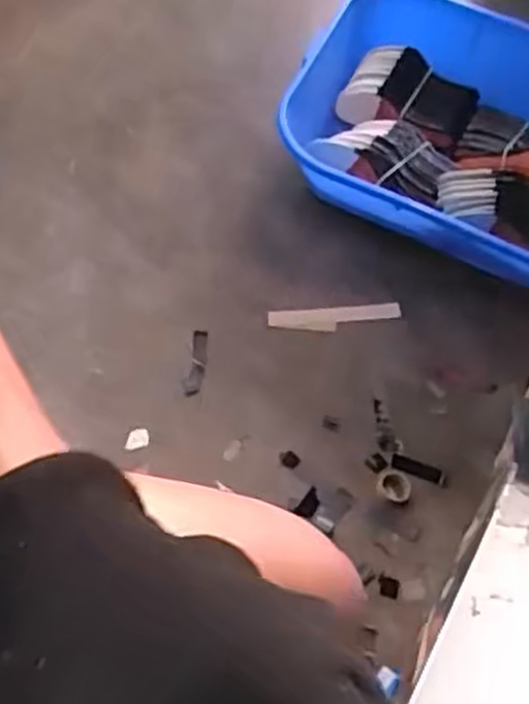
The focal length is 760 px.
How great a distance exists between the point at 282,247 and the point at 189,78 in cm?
39.2

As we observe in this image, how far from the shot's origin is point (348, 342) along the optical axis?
4.096 ft

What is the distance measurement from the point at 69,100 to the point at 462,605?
1.24 metres

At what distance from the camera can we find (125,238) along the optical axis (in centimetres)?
128.1

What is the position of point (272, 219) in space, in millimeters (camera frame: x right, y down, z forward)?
(10, -235, 1323)

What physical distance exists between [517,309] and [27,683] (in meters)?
1.22

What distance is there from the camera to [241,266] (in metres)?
1.28

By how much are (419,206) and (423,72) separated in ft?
1.33

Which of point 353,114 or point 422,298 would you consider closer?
point 422,298

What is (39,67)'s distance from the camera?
1382 millimetres

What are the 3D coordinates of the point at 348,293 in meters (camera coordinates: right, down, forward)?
(0.135, -0.102, 1.289)

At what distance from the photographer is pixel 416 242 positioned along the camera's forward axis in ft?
4.32

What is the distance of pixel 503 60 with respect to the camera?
56.60 inches

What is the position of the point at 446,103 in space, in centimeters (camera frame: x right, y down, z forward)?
(33.8, -47.3, 144.7)

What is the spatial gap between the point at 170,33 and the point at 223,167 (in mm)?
447

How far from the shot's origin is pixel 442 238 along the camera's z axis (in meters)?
1.25

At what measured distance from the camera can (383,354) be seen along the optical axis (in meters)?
1.25

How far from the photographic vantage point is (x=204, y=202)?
51.10 inches

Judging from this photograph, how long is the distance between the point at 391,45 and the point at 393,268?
1.480 ft
